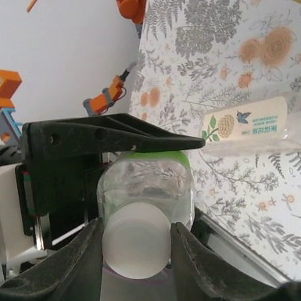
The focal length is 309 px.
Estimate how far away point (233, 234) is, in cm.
44.8
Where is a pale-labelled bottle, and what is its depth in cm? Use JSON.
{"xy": [272, 118], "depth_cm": 31.6}
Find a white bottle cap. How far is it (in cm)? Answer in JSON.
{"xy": [136, 244], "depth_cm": 13.9}
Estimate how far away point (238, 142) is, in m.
0.36
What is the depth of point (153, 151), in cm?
20.0
